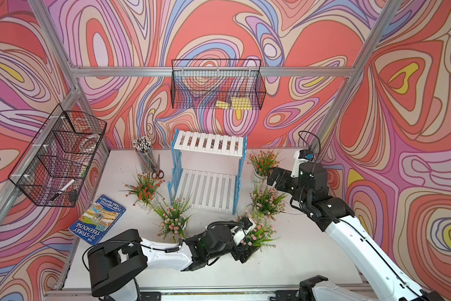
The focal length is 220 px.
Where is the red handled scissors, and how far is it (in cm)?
(159, 174), 111.4 cm
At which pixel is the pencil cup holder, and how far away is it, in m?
(142, 144), 0.986 m
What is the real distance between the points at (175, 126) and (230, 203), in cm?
50.3
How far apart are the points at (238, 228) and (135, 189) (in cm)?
43.6
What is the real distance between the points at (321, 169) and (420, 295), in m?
0.29
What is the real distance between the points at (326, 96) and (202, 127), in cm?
61.6
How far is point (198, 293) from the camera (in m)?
0.78
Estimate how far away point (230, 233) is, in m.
0.63
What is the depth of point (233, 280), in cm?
79.6
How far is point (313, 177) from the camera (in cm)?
54.7
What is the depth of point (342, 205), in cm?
52.8
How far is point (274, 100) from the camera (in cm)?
104.4
